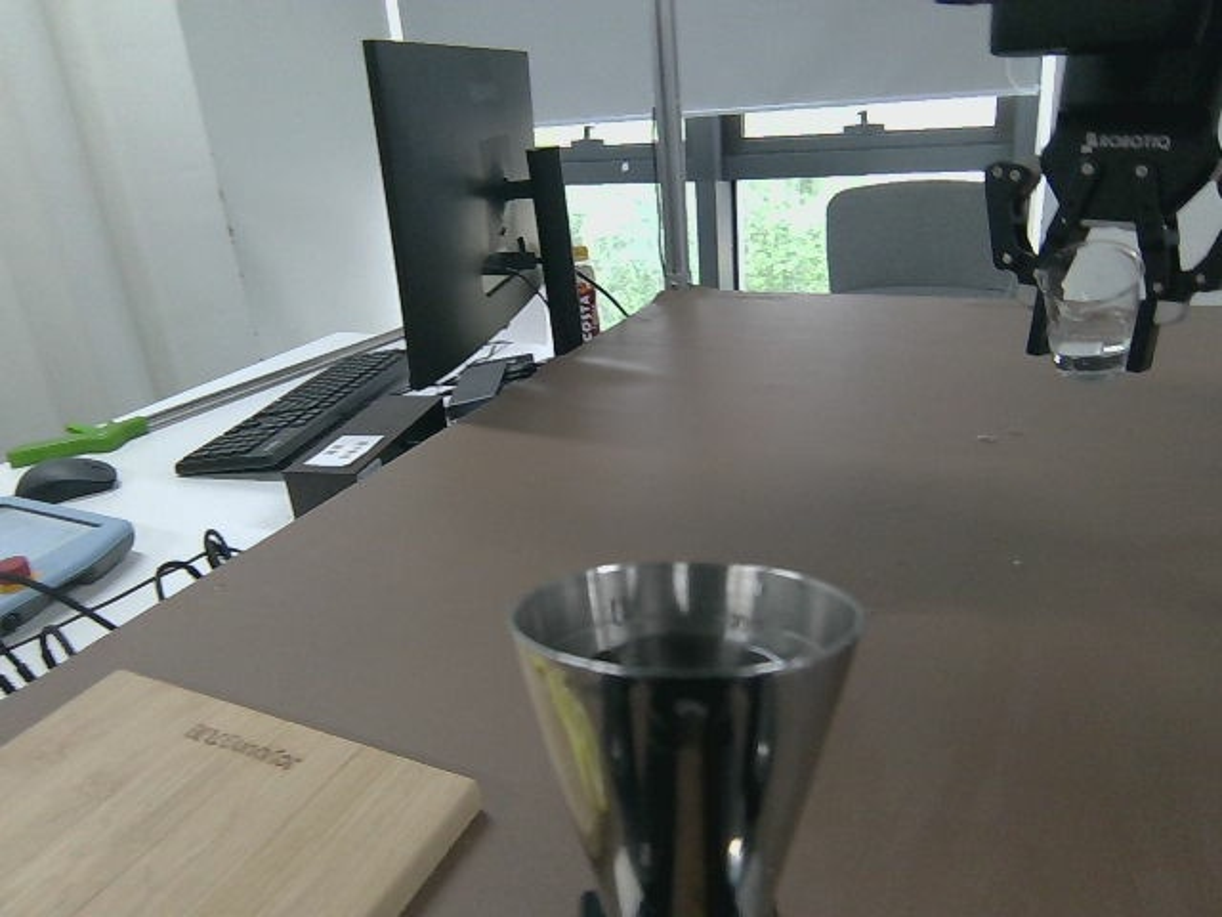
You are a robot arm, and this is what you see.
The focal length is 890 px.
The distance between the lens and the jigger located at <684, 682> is 10.5cm.
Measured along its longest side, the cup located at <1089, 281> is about 6.9cm.
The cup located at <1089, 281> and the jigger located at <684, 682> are 44.4cm apart.
